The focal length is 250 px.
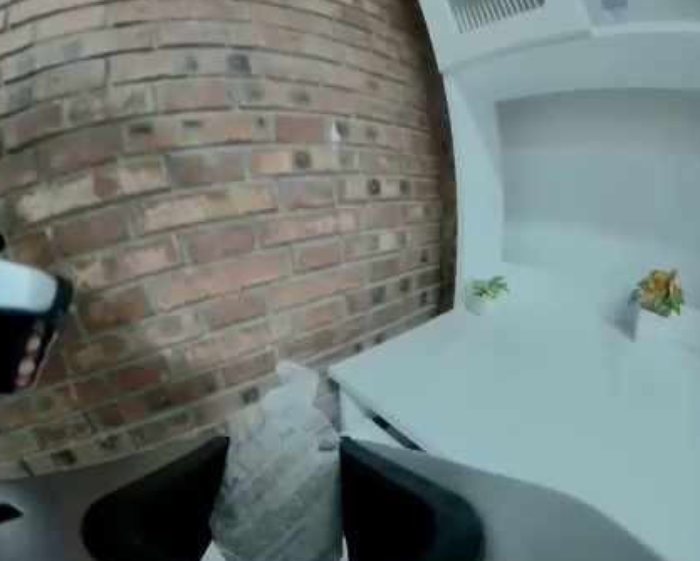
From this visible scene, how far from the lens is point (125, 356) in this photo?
0.28m

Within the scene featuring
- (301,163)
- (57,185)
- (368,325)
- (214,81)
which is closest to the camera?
(57,185)

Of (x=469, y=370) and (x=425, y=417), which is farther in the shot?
(x=469, y=370)

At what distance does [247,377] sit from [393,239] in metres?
0.45

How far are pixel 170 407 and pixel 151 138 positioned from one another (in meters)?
0.44

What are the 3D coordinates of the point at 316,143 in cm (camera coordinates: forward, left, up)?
(45.4, 5.2, 25.7)

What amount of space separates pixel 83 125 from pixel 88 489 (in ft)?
2.13

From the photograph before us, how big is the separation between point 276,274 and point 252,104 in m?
0.29

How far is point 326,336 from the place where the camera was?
0.53 m

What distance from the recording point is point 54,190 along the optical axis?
192mm

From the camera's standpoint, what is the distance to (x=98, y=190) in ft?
0.77

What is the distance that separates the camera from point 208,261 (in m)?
0.36

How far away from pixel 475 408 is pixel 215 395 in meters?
0.42

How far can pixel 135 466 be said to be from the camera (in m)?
0.29

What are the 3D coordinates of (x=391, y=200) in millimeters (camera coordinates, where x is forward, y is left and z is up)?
(602, -100, 184)

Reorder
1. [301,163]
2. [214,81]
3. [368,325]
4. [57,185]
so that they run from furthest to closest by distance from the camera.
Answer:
[368,325], [301,163], [214,81], [57,185]

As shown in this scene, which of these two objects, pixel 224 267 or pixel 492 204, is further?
pixel 492 204

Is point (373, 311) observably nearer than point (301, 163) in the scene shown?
No

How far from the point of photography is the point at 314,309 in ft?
1.65

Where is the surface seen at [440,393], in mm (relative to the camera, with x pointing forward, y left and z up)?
(326, -127, -147)

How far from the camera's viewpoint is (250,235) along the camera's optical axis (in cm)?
39.8

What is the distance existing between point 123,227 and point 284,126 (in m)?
0.31

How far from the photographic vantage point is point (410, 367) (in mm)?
391
